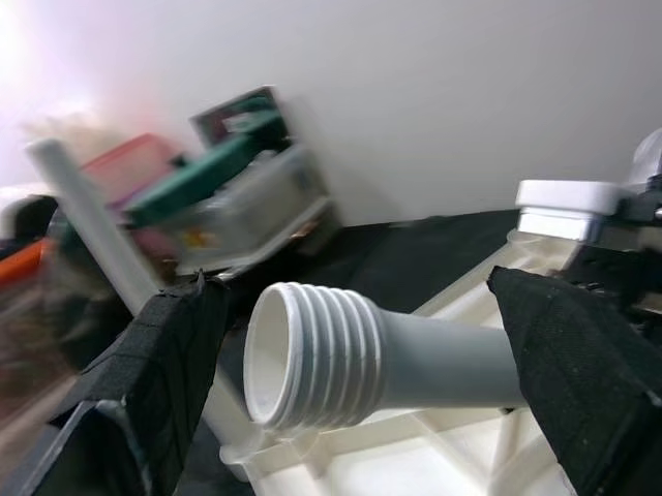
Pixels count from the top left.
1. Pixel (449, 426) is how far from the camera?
0.346 meters
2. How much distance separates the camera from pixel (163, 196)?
0.820 meters
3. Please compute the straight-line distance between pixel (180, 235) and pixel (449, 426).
0.708 meters
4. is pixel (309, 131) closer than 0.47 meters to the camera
Nope
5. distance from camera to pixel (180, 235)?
0.881 meters
